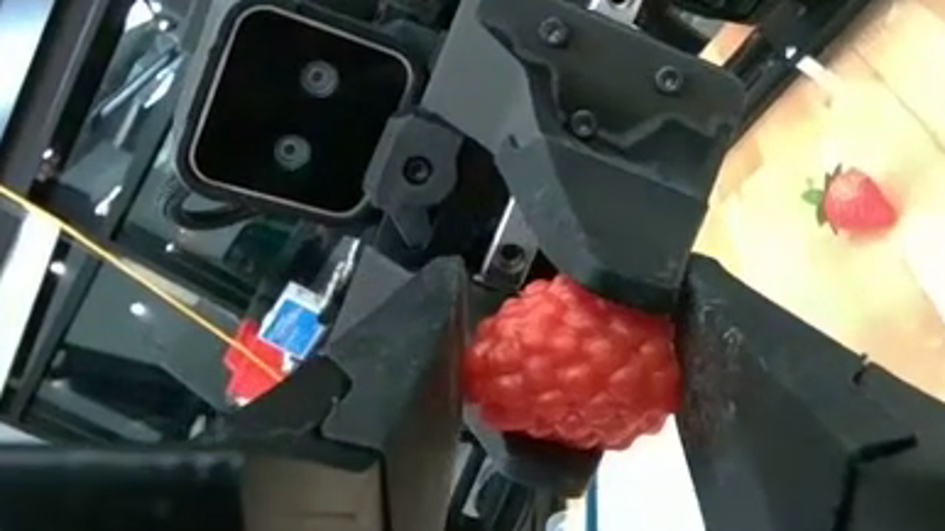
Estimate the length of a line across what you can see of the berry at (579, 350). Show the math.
Real size ≈ 1.8 cm
Edge pixels: (557, 441), (593, 293)
Size in the image = √((593 - 557)² + (441 - 293)²) = 152 px
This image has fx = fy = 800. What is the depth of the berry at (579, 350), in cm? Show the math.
Depth = focal length × real size / size in the image = 800 × 1.8 / 152 = 9.5 cm
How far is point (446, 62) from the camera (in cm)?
15.6
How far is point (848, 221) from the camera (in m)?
0.421
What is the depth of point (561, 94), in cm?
15.1
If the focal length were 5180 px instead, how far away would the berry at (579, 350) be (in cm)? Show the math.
Depth = focal length × real size / size in the image = 5180 × 1.8 / 152 = 61.3 cm
